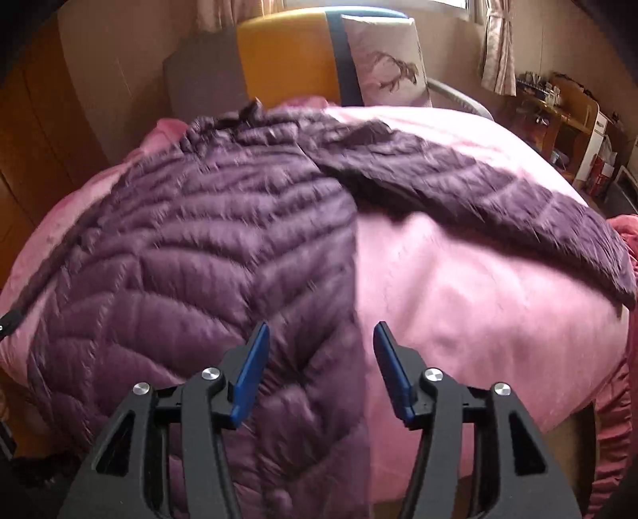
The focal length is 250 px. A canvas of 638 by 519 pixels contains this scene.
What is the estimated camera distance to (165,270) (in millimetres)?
210

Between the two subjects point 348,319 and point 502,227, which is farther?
point 502,227

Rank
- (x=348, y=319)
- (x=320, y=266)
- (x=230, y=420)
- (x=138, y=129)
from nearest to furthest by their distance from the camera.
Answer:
(x=230, y=420) < (x=348, y=319) < (x=320, y=266) < (x=138, y=129)

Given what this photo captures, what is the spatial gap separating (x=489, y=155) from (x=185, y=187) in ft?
1.606

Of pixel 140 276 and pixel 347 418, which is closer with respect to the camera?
pixel 347 418

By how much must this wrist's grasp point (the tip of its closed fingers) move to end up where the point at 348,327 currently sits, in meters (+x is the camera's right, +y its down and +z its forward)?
(0.019, 0.006, 0.036)

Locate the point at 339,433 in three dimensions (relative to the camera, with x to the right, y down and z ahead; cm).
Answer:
(1.3, 10.4, 12.7)

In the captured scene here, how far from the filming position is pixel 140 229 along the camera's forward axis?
10.14 inches

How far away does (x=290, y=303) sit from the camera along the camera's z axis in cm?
18.7

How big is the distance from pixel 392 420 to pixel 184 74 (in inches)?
50.09

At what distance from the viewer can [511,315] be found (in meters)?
0.167

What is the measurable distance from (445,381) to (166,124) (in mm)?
1178

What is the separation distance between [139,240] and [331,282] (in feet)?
0.790

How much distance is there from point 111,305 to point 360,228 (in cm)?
27.4

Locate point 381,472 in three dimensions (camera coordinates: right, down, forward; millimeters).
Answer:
(44, 146, 125)

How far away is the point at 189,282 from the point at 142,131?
1.506 metres

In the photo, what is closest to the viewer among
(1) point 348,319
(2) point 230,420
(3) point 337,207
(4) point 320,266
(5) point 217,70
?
(2) point 230,420

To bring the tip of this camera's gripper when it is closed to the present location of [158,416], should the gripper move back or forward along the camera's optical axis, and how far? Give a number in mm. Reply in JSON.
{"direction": "back", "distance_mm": 70}

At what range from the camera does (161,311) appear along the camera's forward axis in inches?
6.98

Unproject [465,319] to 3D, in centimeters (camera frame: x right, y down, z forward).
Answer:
(12.2, 4.4, 17.5)

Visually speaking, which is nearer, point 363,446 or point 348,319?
point 363,446

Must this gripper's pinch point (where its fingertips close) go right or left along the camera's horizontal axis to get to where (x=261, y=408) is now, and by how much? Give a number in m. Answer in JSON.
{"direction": "left", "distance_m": 0.040}

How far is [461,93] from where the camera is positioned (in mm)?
664

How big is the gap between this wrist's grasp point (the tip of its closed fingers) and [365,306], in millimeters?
70

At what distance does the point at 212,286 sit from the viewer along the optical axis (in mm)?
194

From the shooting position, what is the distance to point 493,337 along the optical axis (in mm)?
160

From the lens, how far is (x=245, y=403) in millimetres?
73
